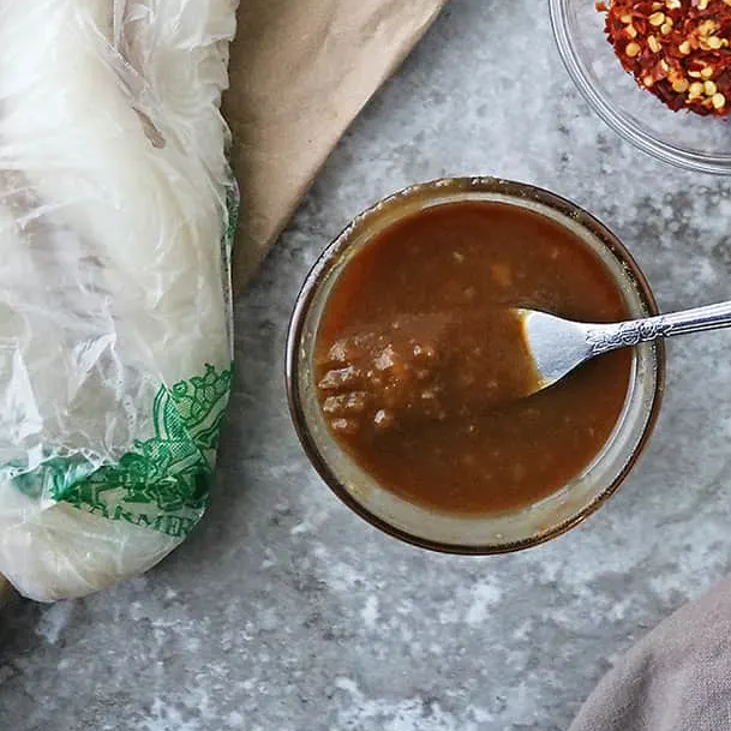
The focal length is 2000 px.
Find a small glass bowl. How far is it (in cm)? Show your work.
Position in the image: (459, 523)
Opposite edges: (345, 232), (585, 516)
Size in the image = sqrt((585 - 345)^2 + (516 - 232)^2) = 372 px
Actual size: about 8.8 cm
Depth = focal length * actual size / size in the image = 2000 * 8.8 / 372 = 47.3 cm
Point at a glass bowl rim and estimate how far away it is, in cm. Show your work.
Position in the image: (468, 187)
Opposite edges: (372, 523), (550, 191)
Size in the image = sqrt((550 - 372)^2 + (523 - 191)^2) = 377 px
Actual size: about 8.9 cm
Depth = focal length * actual size / size in the image = 2000 * 8.9 / 377 = 47.2 cm
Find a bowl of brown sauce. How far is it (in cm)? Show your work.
Position in the image: (466, 366)
Opposite edges: (437, 181), (499, 550)
Size in the image = sqrt((499 - 437)^2 + (550 - 181)^2) = 374 px
Actual size: about 8.8 cm
Depth = focal length * actual size / size in the image = 2000 * 8.8 / 374 = 47.1 cm
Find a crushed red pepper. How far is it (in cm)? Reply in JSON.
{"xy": [713, 5], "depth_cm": 49.4}
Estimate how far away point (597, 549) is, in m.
0.51
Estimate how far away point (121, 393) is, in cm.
48.2
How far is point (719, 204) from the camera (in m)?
0.52
